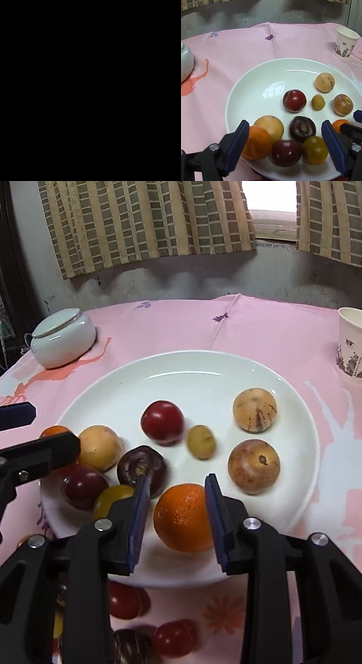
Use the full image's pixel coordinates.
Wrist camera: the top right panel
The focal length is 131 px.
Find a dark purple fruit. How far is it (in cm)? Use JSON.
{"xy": [303, 128], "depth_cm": 18.3}
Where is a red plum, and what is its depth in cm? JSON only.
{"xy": [294, 100], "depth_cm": 20.8}
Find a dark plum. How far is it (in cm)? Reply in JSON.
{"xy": [286, 156], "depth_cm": 14.6}
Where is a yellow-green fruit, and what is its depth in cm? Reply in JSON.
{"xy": [314, 150], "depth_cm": 15.3}
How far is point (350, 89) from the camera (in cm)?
25.6
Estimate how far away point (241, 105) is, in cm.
22.4
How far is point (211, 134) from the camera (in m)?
0.189
